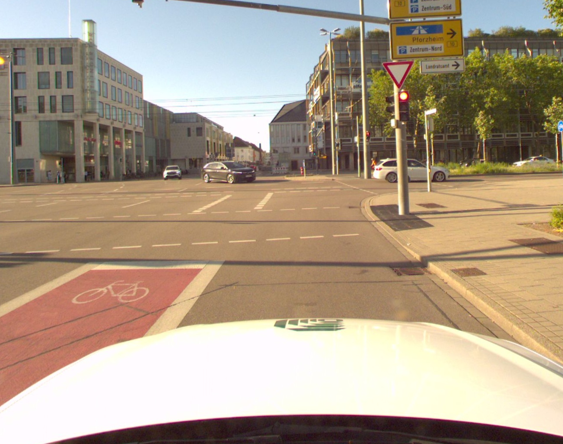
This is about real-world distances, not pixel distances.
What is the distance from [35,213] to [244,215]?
7.11m

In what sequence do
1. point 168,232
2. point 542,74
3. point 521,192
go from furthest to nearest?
point 542,74 > point 521,192 > point 168,232

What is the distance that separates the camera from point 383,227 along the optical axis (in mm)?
9261

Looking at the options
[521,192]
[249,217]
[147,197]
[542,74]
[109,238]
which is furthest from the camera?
[542,74]

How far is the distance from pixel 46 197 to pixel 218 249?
17.9 m

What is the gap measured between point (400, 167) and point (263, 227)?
17.3m

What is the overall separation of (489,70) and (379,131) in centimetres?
1826

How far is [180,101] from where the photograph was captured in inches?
1311

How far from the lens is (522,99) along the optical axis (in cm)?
5665

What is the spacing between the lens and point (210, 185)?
2730cm

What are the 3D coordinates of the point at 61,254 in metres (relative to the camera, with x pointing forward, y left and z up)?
(7.52, 3.71, -0.50)

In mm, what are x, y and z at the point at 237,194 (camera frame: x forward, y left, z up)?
(20268, 2047, 1364)

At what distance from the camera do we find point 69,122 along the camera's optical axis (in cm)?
6477

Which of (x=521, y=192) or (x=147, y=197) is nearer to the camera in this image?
(x=521, y=192)

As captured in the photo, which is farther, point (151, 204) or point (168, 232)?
point (151, 204)

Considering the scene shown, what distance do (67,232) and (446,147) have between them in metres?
64.1

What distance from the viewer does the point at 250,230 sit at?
9.42 metres

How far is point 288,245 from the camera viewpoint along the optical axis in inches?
308

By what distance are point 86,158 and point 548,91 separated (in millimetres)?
79947

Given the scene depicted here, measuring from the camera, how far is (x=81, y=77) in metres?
62.0

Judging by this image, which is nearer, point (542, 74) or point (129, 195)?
point (129, 195)

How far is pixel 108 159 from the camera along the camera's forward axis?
72520 millimetres

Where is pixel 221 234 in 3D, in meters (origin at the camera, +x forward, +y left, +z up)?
(9.02, 1.23, -0.22)
